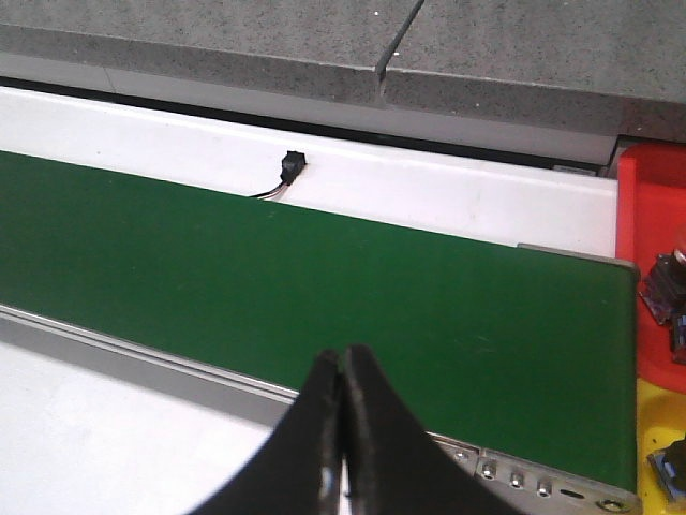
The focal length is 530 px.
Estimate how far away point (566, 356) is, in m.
0.316
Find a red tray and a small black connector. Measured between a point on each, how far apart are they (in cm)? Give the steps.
Red tray: pixel (651, 203), depth ≈ 48.2 cm
Small black connector: pixel (294, 163), depth ≈ 55.1 cm
Offset across the image ≈ 33.2 cm
Depth offset = 55.1 - 48.2 = 6.9 cm
Straight-line distance = √(offset across the image² + depth offset²) = √(33.2² + 6.9²) = 33.9 cm
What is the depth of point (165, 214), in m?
0.433
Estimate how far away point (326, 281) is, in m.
0.370
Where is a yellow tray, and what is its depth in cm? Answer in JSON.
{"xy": [660, 407], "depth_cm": 33.8}
